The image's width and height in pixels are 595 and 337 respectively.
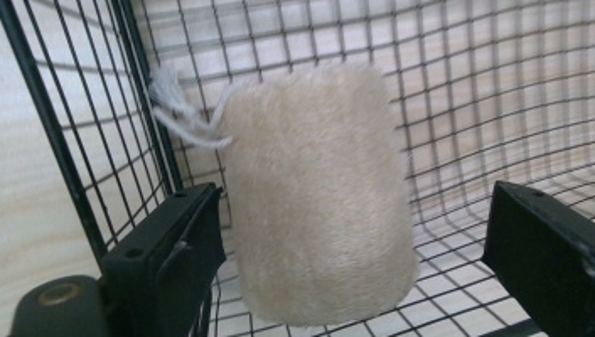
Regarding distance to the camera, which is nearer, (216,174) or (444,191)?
(216,174)

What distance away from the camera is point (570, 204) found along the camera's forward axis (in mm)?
202

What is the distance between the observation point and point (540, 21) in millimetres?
178

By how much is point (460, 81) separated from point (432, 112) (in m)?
0.021

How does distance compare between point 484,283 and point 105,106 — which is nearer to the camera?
point 105,106

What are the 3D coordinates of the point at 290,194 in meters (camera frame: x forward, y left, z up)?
(0.109, 0.002, -0.008)

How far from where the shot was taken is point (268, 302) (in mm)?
116

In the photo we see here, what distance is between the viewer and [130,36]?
0.479ft

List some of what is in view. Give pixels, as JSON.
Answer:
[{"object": "black wire basket", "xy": [71, 139]}]

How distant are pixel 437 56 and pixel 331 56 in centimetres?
5.2

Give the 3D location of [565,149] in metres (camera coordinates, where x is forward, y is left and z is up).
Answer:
(0.193, -0.148, 0.011)

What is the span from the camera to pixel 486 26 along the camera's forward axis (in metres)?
0.173

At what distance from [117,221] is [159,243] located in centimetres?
10.8

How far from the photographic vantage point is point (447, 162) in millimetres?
183

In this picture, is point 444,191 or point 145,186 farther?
point 444,191

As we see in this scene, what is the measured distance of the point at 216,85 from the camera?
158 mm

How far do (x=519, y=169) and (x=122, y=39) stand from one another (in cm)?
20.0

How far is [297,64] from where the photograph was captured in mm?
162
